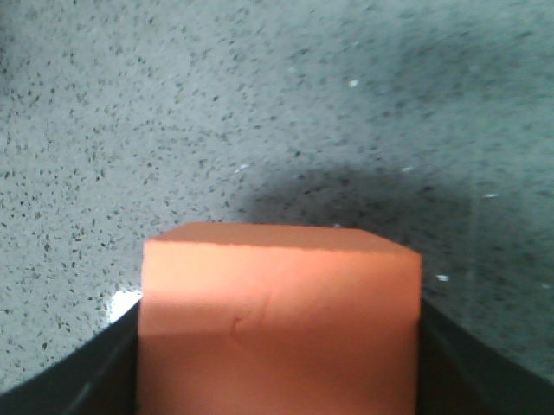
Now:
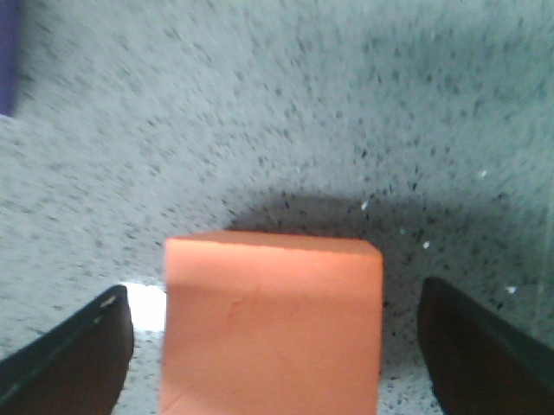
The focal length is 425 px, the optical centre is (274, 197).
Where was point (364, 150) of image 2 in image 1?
[298, 148]
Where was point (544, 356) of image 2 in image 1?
on the gripper
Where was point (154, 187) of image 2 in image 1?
[100, 189]
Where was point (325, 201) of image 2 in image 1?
[263, 198]
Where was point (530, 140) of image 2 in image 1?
[452, 134]
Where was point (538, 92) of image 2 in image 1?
[459, 88]
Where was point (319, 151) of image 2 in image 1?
[256, 151]
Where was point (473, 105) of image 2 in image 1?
[398, 102]
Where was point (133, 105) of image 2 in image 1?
[78, 112]
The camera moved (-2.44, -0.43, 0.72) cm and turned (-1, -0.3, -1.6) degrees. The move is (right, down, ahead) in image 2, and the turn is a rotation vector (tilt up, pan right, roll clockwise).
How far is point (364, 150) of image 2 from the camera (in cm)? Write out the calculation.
In image 1: (298, 148)
Lens distortion: small
With the camera's turn undone = (298, 148) rotated by (1, 0.3, 1.6) degrees = (302, 141)
Shift in x = 302 − 364 = -62 px
Pixels from centre = 302 − 274 = 28 px
Depth = (focal length × move right − pixels from centre × move ahead) ÷ shift = (425 × (-2.44) − 28 × 0.72) ÷ (-62) = (-1037 − 20.16) ÷ (-62) = -1057.16 ÷ (-62) = 17.1 cm
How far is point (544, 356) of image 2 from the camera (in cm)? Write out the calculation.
In image 1: it moves with the camera, so can't triangulate
Depth by eye ≈ 7.6 cm
